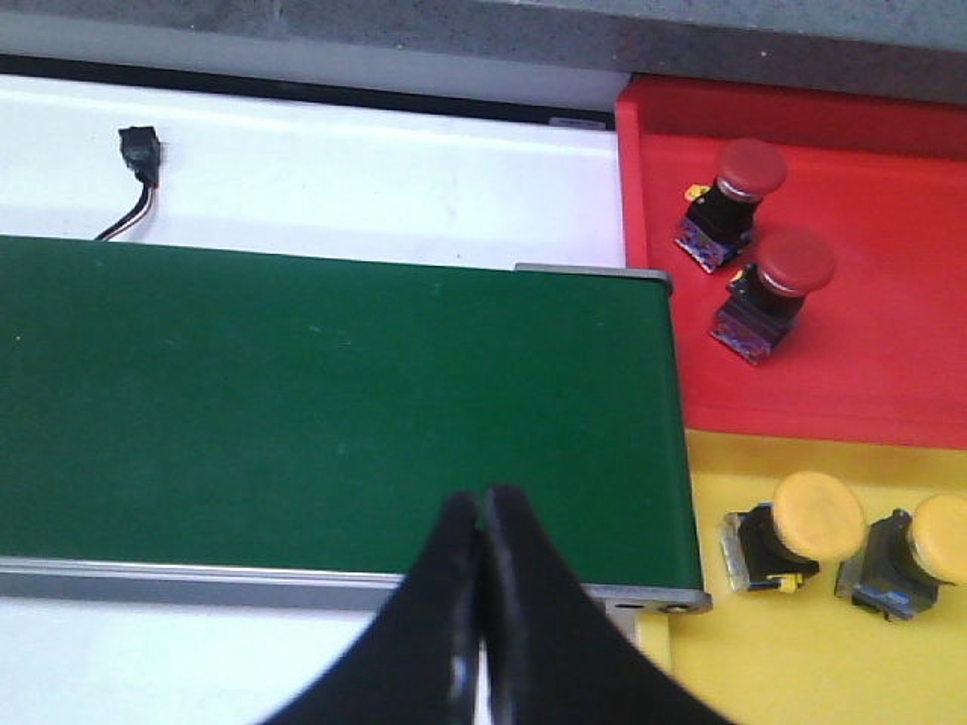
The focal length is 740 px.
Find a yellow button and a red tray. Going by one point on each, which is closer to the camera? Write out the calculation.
Yellow button: at (818, 514), depth ≈ 30.1 cm
Red tray: at (871, 366), depth ≈ 42.3 cm
Depths: 30.1 < 42.3
Closer to the camera: yellow button
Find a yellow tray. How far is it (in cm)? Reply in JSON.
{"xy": [804, 656], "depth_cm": 34.3}
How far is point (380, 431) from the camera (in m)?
0.316
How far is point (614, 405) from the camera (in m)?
0.331
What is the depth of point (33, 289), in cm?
33.7
